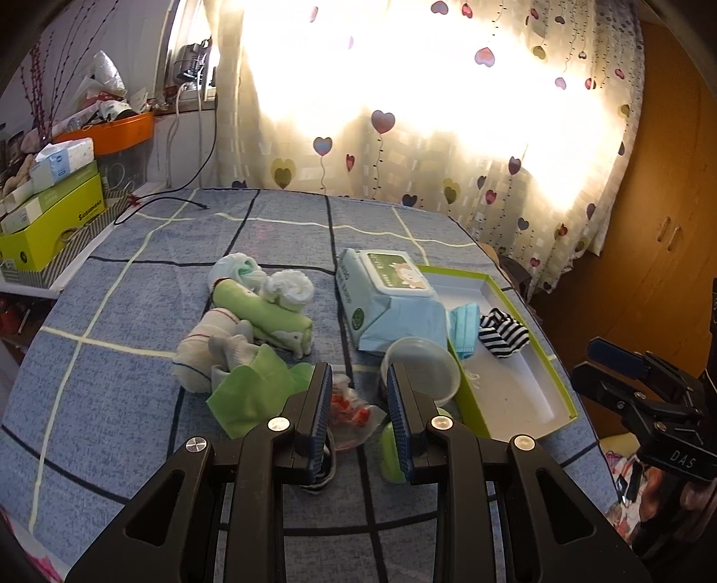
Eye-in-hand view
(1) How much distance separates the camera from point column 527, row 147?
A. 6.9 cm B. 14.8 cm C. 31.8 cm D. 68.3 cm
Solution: D.
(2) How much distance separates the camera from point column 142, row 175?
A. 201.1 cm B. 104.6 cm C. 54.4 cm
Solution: C.
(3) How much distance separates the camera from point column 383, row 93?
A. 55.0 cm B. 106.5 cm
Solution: A.
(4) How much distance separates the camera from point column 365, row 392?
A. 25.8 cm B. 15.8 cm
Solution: A.
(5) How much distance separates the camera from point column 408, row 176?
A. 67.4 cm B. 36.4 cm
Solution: A.
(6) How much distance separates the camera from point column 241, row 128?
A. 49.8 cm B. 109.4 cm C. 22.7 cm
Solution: A.
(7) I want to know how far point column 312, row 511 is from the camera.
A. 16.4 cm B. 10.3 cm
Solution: A.
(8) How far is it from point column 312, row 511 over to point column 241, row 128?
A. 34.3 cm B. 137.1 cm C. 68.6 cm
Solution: C.
